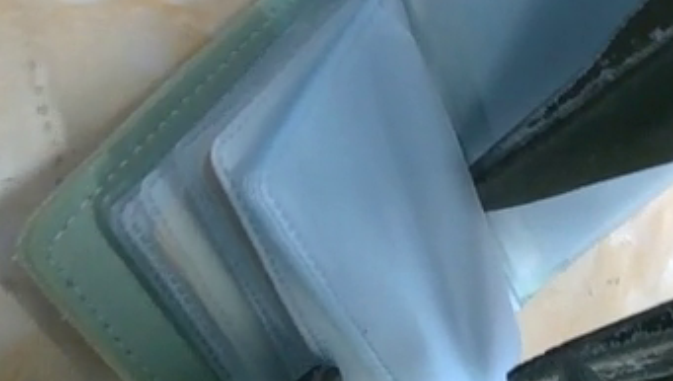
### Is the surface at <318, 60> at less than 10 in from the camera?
yes

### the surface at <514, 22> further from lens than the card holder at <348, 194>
yes

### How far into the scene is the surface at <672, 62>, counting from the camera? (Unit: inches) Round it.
6

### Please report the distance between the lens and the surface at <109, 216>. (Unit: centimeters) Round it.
12

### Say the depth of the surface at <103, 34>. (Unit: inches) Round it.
5

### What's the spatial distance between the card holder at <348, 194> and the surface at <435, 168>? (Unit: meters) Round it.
0.03

